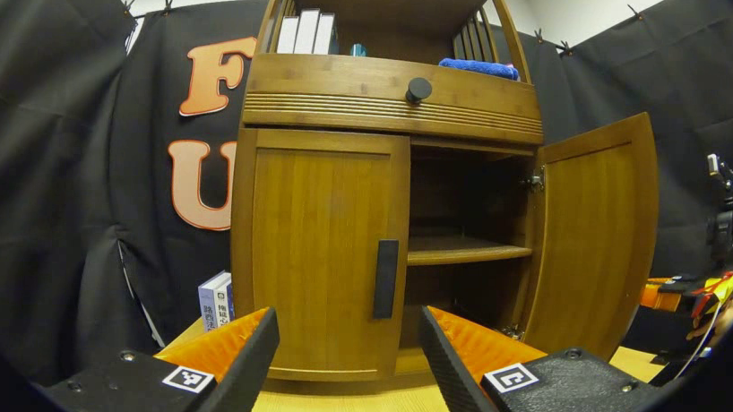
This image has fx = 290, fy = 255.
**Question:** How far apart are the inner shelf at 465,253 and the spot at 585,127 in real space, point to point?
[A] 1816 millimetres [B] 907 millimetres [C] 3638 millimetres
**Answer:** B

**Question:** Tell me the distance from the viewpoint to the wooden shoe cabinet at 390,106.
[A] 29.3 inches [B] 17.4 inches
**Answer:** B

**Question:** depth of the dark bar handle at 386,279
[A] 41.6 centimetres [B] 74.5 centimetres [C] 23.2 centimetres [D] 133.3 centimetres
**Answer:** A

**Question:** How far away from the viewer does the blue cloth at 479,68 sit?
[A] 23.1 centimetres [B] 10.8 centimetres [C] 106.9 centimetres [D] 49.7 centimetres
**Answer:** D

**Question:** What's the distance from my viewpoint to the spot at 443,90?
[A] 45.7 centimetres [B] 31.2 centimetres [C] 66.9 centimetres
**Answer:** A

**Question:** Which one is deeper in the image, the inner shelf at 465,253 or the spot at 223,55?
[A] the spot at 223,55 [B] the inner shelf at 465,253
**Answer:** A

